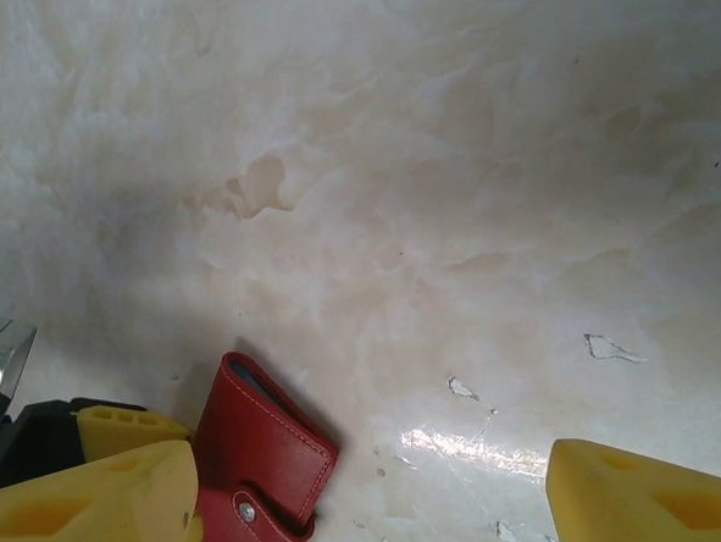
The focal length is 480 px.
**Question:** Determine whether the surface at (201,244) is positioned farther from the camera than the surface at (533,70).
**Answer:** yes

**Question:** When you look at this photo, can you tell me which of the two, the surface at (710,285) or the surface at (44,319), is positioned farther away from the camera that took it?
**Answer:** the surface at (44,319)

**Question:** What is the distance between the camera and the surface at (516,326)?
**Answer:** 0.161 meters

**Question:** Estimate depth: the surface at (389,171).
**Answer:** 0.185 meters

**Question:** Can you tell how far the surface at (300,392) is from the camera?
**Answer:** 0.222 meters

